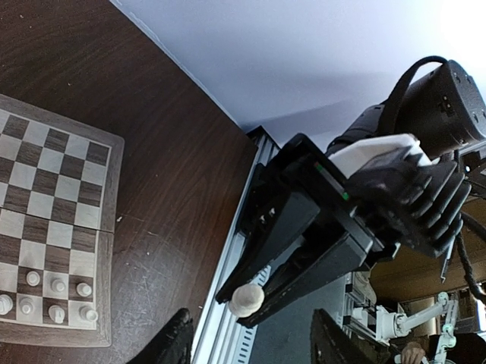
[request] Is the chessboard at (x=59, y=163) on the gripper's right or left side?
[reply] left
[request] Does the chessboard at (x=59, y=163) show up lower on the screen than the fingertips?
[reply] No.
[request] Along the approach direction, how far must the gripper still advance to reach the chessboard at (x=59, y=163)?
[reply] The chessboard at (x=59, y=163): 183 millimetres.
